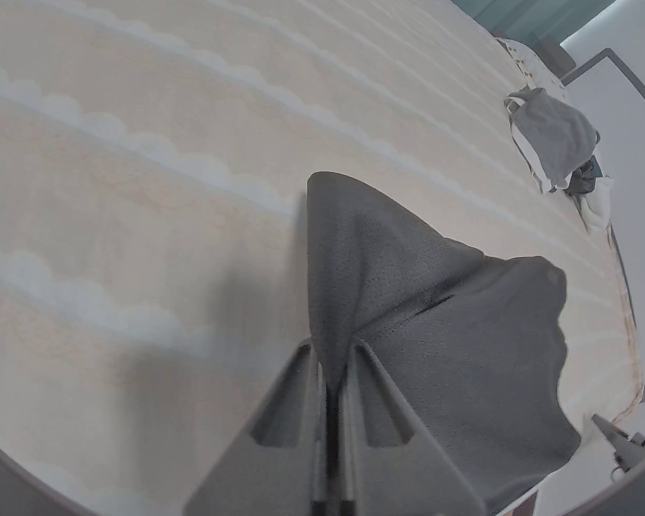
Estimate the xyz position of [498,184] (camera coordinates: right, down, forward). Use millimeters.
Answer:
(215, -82, 283)

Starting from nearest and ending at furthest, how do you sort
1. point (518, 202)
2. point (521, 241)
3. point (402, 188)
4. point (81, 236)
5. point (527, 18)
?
point (81, 236)
point (402, 188)
point (521, 241)
point (518, 202)
point (527, 18)

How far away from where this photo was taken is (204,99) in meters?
0.130

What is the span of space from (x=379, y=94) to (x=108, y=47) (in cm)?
21.5

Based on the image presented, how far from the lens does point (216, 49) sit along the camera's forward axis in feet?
0.462

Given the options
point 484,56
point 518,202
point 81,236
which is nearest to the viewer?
point 81,236

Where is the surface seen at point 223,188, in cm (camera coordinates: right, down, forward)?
(-5.0, -3.3, 12.6)

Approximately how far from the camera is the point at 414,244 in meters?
0.151

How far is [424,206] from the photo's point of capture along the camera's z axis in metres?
0.198

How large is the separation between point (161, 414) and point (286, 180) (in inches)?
4.94

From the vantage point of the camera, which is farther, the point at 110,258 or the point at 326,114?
the point at 326,114

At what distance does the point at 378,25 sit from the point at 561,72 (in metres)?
1.509

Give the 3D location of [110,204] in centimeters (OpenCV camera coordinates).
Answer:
(-9.3, -1.9, 9.9)

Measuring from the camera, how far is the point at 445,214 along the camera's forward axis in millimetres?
209

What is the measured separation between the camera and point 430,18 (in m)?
0.409

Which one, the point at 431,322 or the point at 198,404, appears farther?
the point at 431,322

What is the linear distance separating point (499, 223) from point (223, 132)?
277mm

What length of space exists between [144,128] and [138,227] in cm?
5.3

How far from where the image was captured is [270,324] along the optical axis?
123 millimetres

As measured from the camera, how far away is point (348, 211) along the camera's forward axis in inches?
5.32

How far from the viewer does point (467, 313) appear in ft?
0.559

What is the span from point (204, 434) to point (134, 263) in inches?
2.94

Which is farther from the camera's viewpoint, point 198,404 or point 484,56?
point 484,56
